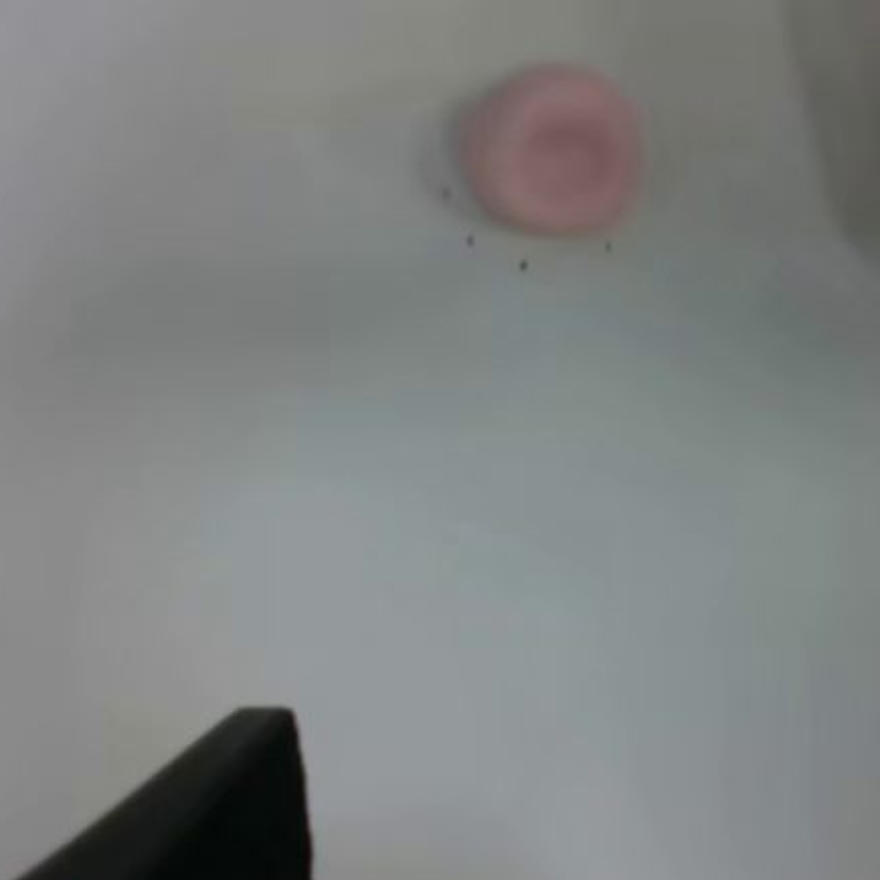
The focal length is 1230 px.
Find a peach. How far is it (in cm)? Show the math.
Pixel: (555, 148)
Opposite edges: (546, 65), (546, 235)
Span in pixels = 235 - 65 = 170 px
Real span: about 6.4 cm
Depth = focal length * real span / span in pixels = 1230 * 6.4 / 170 = 46.3 cm
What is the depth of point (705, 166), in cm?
51.0
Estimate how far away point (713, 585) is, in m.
0.432
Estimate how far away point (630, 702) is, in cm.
41.3
